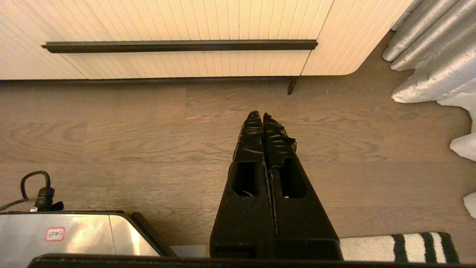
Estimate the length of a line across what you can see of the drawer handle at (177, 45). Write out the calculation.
Actual size ≈ 59.5 cm
Opposite edges: (42, 47), (317, 44)
Size in pixels = √((317 − 42)² + (47 − 44)²) = 275 px
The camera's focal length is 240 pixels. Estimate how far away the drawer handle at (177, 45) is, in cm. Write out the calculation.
Depth = focal length × actual size ÷ size in pixels = 240 × 59.5 ÷ 275 = 51.9 cm
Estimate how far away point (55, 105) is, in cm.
78.8
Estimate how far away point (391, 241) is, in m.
0.62
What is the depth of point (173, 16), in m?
0.46
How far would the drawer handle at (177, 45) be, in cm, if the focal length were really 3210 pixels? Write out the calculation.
Depth = focal length × actual size ÷ size in pixels = 3210 × 59.5 ÷ 275 = 694.5 cm
